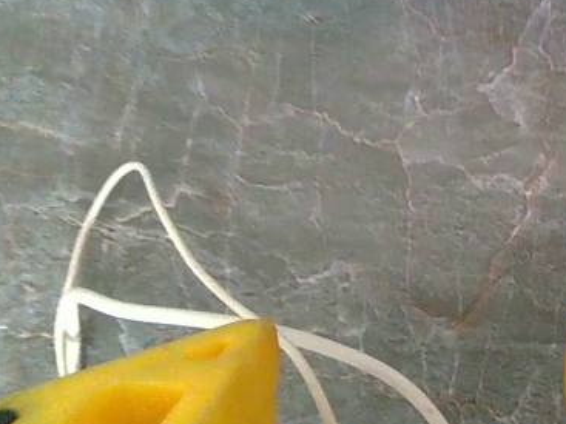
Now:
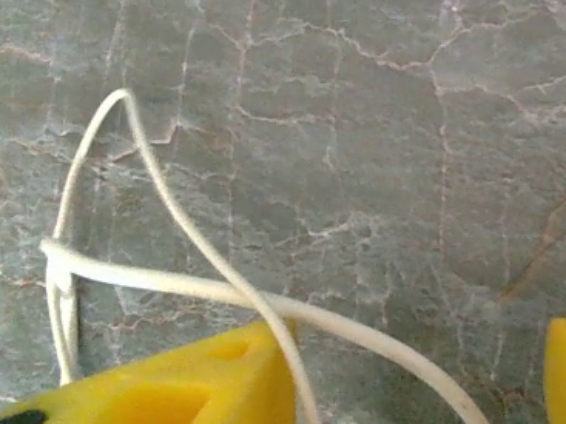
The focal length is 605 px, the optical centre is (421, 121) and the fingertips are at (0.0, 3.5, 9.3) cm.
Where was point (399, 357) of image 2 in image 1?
[380, 372]
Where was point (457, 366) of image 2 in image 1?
[421, 384]
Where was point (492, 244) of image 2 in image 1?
[448, 283]
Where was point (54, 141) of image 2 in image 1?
[64, 206]
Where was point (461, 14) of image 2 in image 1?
[422, 102]
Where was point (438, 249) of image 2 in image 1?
[405, 288]
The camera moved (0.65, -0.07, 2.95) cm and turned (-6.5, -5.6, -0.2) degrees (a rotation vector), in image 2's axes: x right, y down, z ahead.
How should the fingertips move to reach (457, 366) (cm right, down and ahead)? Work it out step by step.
Same point in image 1: (421, 384)
Lens distortion: small
Without the rotation = (421, 384) rotated by (6.5, 5.6, 0.2) degrees = (478, 307)
Parallax in y = 307 - 366 = -59 px
Pixels from centre = 307 - 121 = 186 px
Depth = (focal length × move down - pixels from centre × move ahead) / parallax = (605 × (-0.07) - 186 × 2.95) / (-59) = (-42.35 - 548.7) / (-59) = -591.05 / (-59) = 10.0 cm
Right of the camera = (x - centre x) × depth / focal length = (457 - 421) × 10.0 / 605 = 0.6 cm
Down from the camera = (y - centre y) × depth / focal length = (366 - 121) × 10.0 / 605 = 4.0 cm
Offset = (right, down, depth) - fingertips = (0.6, 4.0, 10.0) - (0.0, 3.5, 9.3) = (0.6, 0.5, 0.7) cm
Between the fingers? yes
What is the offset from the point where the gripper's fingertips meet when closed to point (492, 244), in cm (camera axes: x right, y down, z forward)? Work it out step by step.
Same point in image 1: (448, 283)
Lens distortion: small
Without the rotation = (448, 283) rotated by (6.5, 5.6, 0.2) degrees = (506, 213)
Parallax in y = 213 - 244 = -31 px
Pixels from centre = 213 - 121 = 92 px
Depth = (focal length × move down - pixels from centre × move ahead) / parallax = (605 × (-0.07) - 92 × 2.95) / (-31) = (-42.35 - 271.4) / (-31) = -313.75 / (-31) = 10.1 cm
Right of the camera = (x - centre x) × depth / focal length = (492 - 421) × 10.1 / 605 = 1.2 cm
Down from the camera = (y - centre y) × depth / focal length = (244 - 121) × 10.1 / 605 = 2.1 cm
Offset = (right, down, depth) - fingertips = (1.2, 2.1, 10.1) - (0.0, 3.5, 9.3) = (1.2, -1.4, 0.8) cm
Between the fingers? maybe
